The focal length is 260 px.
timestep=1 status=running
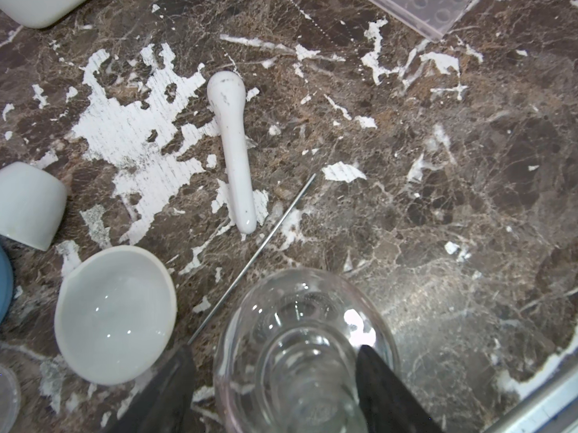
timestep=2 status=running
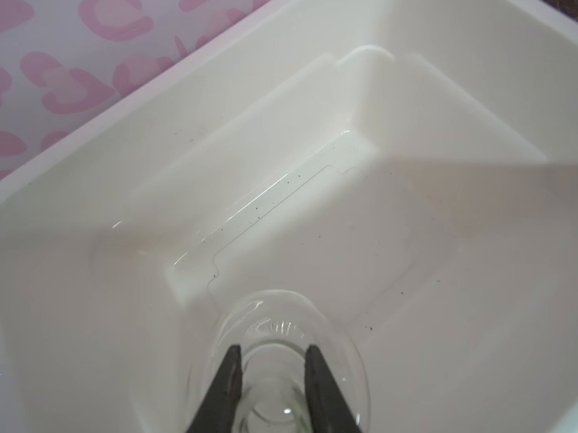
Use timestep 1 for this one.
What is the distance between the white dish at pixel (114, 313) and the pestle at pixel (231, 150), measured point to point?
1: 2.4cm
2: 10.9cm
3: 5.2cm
2
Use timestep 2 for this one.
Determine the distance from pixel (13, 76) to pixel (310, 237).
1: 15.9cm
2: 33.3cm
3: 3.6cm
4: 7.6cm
2
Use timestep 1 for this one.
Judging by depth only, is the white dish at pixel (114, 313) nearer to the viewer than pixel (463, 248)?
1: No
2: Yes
2
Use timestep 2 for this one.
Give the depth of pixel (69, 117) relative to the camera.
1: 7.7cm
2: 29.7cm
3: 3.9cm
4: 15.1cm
2
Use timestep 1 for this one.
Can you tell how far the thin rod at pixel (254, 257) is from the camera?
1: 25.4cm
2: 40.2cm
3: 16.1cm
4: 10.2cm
3
